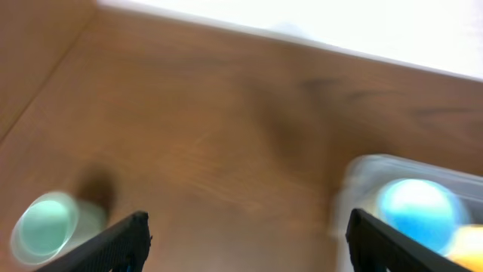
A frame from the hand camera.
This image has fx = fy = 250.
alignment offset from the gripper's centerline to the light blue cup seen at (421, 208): 0.195 m right and 0.115 m down
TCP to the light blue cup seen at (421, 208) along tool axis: 0.133 m
